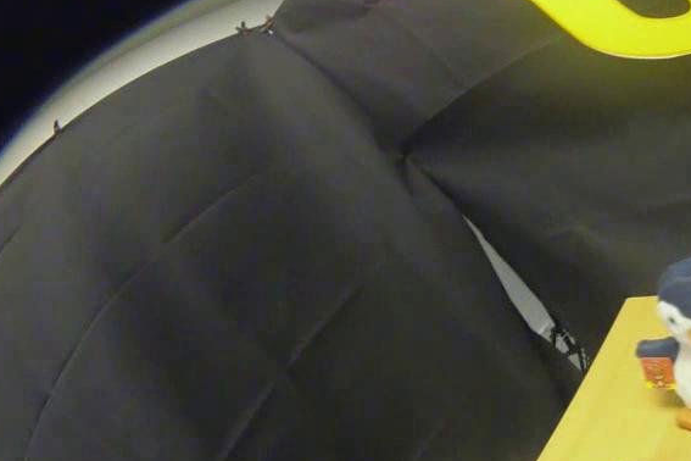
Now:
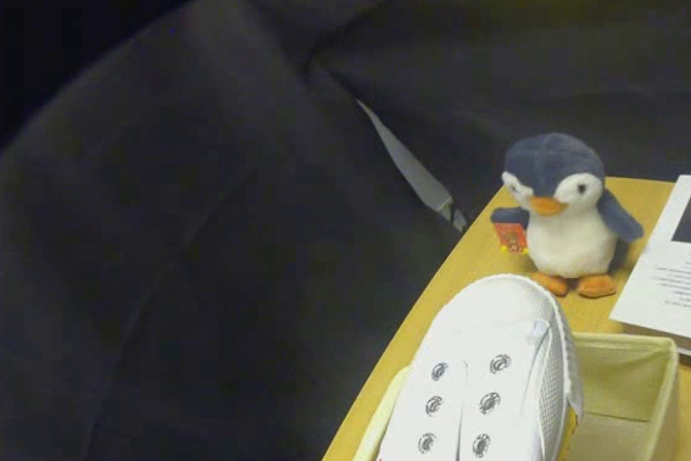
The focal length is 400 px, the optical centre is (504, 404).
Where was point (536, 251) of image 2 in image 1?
[686, 387]
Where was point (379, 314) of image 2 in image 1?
[495, 440]
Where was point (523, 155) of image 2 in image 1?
[683, 282]
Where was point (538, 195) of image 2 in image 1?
out of view
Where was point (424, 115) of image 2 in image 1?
[529, 231]
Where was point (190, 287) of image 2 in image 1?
[297, 402]
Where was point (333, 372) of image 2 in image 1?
out of view
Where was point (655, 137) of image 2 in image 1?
out of view
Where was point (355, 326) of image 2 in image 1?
[471, 453]
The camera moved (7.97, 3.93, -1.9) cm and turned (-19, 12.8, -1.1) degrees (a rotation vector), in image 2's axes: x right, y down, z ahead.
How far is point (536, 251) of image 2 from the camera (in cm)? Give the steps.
In image 1: (686, 387)
Lens distortion: too large to triangulate
Estimated depth ≈ 44.4 cm
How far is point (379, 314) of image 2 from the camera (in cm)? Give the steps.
In image 1: (495, 440)
Lens distortion: too large to triangulate
Estimated depth ≈ 97.5 cm
